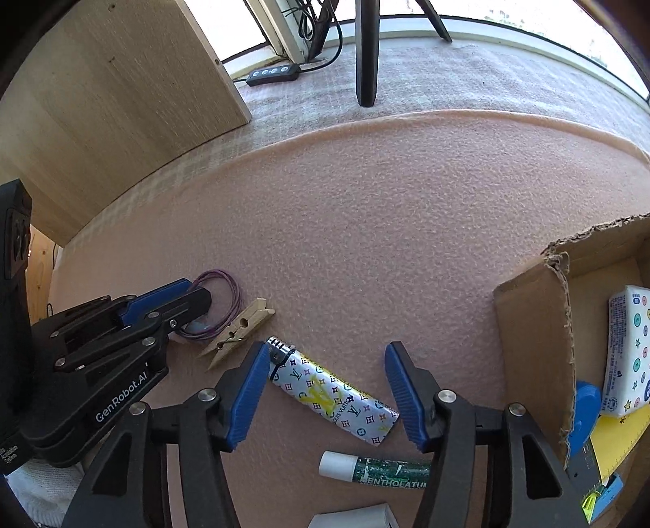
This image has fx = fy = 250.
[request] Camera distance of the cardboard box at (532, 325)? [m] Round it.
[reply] About 0.07 metres from the camera.
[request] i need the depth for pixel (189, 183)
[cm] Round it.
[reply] Somewhere near 20 centimetres.
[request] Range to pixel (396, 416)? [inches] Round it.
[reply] I'd say 4 inches.
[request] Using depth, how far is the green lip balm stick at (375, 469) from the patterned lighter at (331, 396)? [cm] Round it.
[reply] Looks like 5 centimetres.
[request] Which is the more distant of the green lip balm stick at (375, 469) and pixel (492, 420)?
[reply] My answer is the green lip balm stick at (375, 469).
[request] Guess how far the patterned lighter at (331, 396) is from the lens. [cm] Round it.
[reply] Depth: 12 centimetres.
